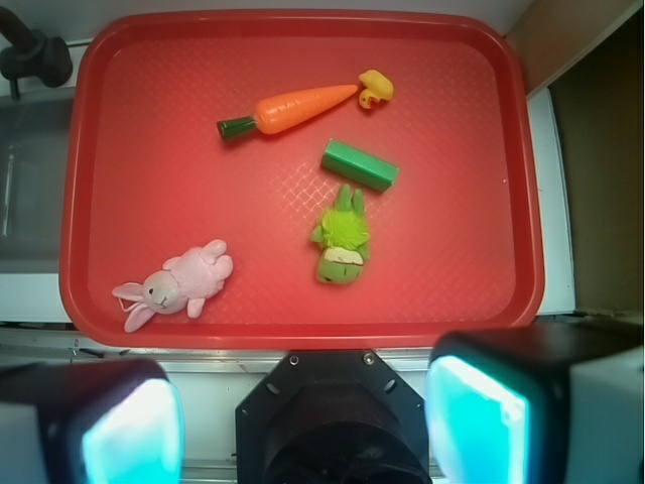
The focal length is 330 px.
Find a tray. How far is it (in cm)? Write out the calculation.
Pixel: (91, 303)
Endpoints: (66, 180), (534, 180)
Apparent span = 534 − 66 = 468 px
Real span ≈ 40.8 cm
Depth = focal length × real span ÷ apparent span = 330 × 40.8 ÷ 468 = 28.8 cm
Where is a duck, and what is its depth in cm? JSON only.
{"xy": [376, 87], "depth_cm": 28.4}
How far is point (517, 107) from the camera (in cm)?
29.3
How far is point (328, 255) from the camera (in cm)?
25.4
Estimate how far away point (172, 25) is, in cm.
28.8
